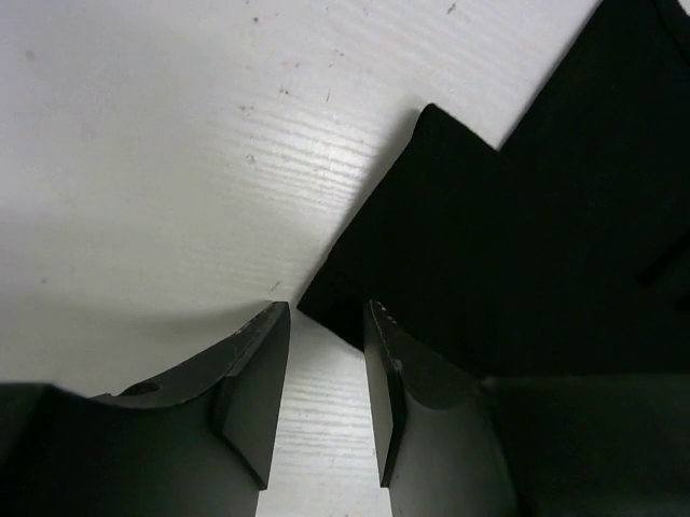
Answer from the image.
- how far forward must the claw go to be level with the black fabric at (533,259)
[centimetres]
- 3.9 centimeters forward.
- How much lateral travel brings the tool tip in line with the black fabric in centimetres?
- Close to 9.3 centimeters right.
